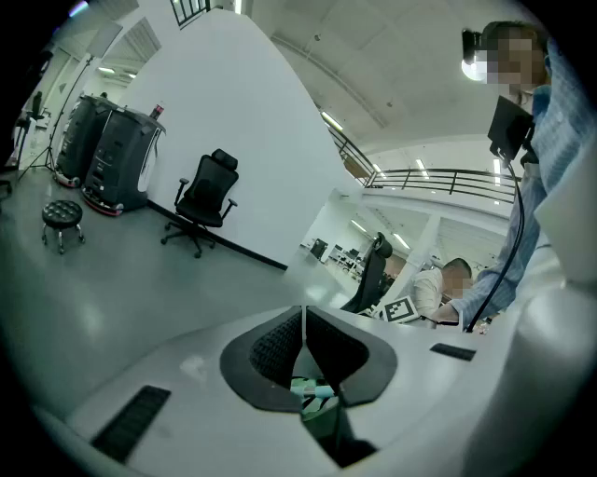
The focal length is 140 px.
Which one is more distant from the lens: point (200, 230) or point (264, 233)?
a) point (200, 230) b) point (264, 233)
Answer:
b)
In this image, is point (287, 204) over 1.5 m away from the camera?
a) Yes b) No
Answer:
a)
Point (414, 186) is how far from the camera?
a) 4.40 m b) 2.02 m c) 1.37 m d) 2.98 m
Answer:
d)
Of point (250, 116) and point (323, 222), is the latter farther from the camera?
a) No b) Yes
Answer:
b)
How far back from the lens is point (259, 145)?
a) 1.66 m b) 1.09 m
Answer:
a)
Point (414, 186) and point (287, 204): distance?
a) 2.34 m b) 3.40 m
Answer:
b)
